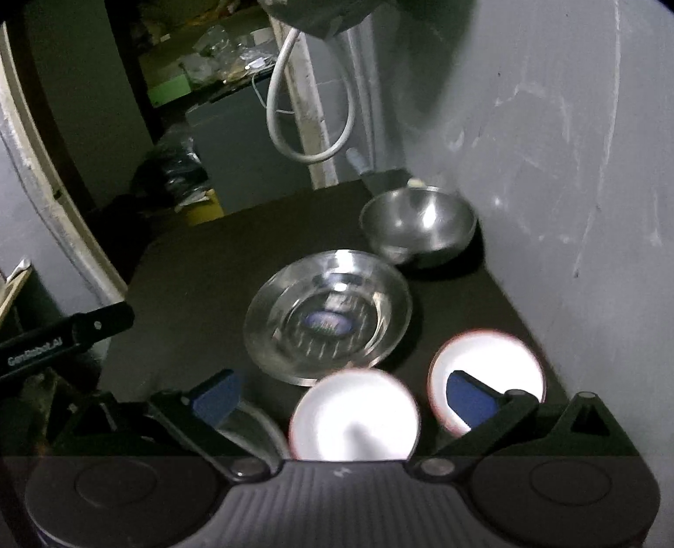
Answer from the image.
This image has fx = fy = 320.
<question>From this vantage point, how far off is the surface at (194, 97)?</question>
<answer>153.0 cm</answer>
<question>Please give distance of the surface at (172, 144) from the surface at (179, 109).</question>
<answer>25.6 cm</answer>
<question>Does the surface at (179, 109) lie beyond 300 cm of the camera? Return a boolean.</question>
<answer>False</answer>
<question>Need depth of the surface at (123, 335) from the camera.</question>
<answer>35.5 cm</answer>
<question>Distance between the surface at (329, 222) and the surface at (194, 97) please</question>
<answer>165.5 cm</answer>
